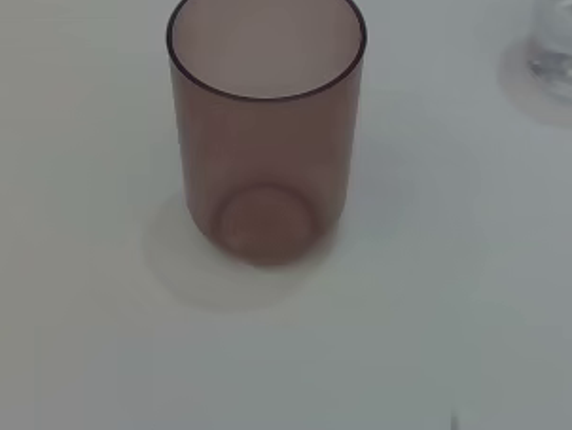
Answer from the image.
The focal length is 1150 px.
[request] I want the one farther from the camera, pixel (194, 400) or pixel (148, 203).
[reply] Pixel (148, 203) lies farther out.
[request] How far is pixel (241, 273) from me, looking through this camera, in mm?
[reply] It's about 421 millimetres away.
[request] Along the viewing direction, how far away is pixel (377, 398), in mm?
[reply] The camera is 387 millimetres from pixel (377, 398).
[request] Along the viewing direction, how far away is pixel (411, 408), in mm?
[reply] It's 385 millimetres away.
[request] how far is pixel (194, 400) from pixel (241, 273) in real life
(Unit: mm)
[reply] It's about 56 millimetres.
